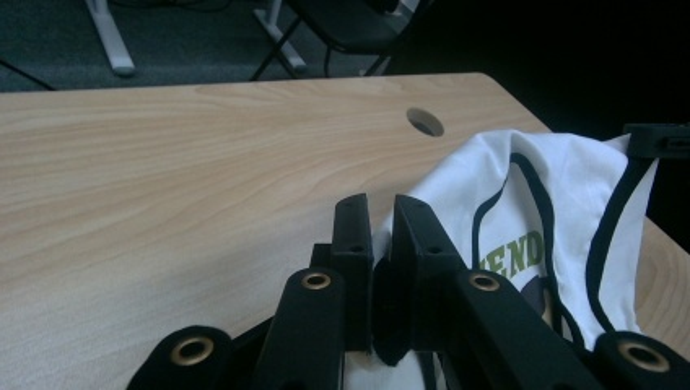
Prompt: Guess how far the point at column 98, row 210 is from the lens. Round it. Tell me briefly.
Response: Roughly 20 centimeters.

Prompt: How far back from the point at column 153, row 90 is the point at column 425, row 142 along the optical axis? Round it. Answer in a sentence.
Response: That's about 10 centimeters.

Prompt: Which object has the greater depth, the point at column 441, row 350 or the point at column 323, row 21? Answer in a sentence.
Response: That would be the point at column 323, row 21.

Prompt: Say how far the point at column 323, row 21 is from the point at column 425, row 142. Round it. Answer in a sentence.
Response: My estimate is 91 centimeters.

